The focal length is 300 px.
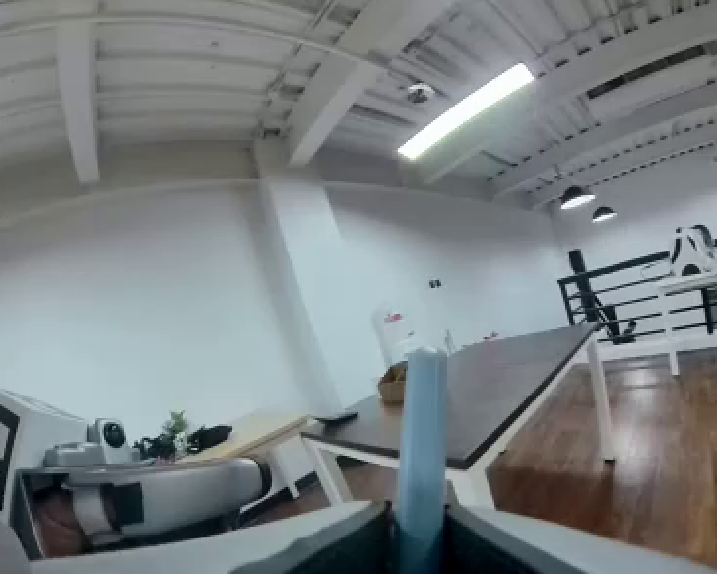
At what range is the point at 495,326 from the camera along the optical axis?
4.038m

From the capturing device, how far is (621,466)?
97.2 cm

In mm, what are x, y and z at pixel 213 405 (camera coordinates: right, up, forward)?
(-1080, -802, 2010)

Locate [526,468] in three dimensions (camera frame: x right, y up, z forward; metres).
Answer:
(0.967, -1.024, 1.341)

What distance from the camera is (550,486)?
1104 millimetres

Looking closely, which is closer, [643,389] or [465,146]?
[643,389]

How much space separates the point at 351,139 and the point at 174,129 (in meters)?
1.652

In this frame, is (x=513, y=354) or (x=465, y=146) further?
(x=465, y=146)

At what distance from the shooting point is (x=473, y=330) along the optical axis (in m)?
3.751

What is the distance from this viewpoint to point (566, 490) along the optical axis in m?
1.014

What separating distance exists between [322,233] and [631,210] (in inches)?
211.64

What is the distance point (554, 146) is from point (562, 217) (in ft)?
6.444

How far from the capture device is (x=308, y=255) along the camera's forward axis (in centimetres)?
252.3

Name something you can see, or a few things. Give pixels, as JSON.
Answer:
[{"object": "knife", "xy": [418, 458]}]

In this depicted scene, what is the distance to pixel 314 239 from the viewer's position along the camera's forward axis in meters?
2.604

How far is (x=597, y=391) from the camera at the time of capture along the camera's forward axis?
1103 millimetres

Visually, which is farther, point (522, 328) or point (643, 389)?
point (522, 328)

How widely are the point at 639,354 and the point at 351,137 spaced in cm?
377.0
